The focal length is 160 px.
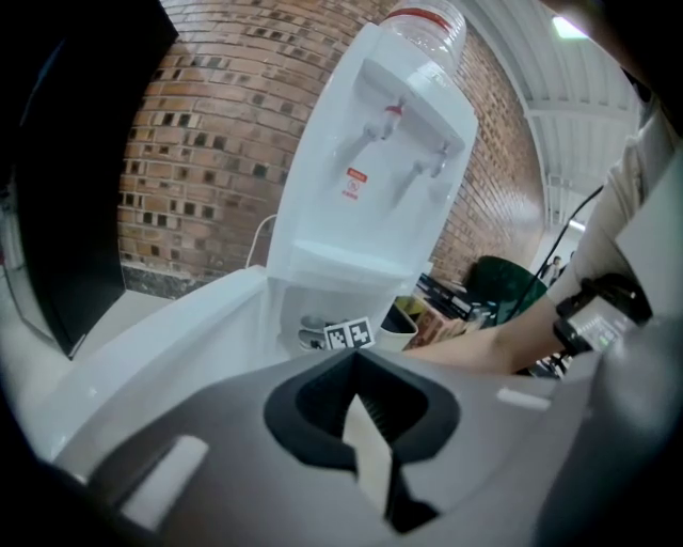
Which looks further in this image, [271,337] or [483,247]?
[483,247]

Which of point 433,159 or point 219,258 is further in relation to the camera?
point 219,258

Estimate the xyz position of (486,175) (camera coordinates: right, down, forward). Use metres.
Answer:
(0.985, -0.687, 0.840)

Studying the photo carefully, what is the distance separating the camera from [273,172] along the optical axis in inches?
18.50

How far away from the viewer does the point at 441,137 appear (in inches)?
8.59

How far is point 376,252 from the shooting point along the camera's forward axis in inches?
11.70

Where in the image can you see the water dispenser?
[374, 160]

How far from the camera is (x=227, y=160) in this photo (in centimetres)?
39.3

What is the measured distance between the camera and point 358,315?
0.411 m

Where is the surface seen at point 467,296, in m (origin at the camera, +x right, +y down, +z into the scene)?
(0.586, 0.121, 0.681)

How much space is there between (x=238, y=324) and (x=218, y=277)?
0.473m

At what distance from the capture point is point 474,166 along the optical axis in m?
0.766

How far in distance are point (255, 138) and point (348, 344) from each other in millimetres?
669

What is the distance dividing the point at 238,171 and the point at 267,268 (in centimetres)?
46.2

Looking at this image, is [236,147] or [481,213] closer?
[236,147]

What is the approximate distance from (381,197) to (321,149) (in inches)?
4.87

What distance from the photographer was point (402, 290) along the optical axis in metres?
0.334

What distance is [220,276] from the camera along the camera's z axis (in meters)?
0.535
